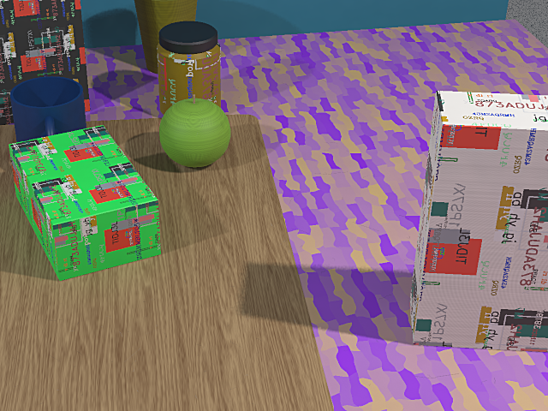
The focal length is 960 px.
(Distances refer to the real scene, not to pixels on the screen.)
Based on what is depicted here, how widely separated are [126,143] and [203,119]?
0.14 m

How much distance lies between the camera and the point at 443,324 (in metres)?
0.85

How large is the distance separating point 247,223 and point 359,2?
612 mm

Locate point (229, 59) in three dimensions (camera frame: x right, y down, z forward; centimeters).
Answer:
(-6.3, -20.8, 136.9)

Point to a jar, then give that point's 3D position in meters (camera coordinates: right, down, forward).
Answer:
(188,63), at (-0.102, -0.170, 1.153)

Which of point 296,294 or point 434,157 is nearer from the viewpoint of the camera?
point 434,157

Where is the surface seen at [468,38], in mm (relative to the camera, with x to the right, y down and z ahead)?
(293, -251, 1449)

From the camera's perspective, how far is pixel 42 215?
932 mm

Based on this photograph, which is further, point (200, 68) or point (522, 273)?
point (200, 68)

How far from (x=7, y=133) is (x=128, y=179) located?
283mm

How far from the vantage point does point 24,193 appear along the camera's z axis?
3.281ft

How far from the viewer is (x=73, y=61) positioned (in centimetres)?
118.2

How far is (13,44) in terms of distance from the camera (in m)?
1.14

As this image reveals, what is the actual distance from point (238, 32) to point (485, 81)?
1.294 feet

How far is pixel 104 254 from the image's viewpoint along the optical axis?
0.94 metres

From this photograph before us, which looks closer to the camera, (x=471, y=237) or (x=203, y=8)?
(x=471, y=237)

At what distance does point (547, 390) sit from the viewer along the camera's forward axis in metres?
0.82

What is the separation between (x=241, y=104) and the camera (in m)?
1.25
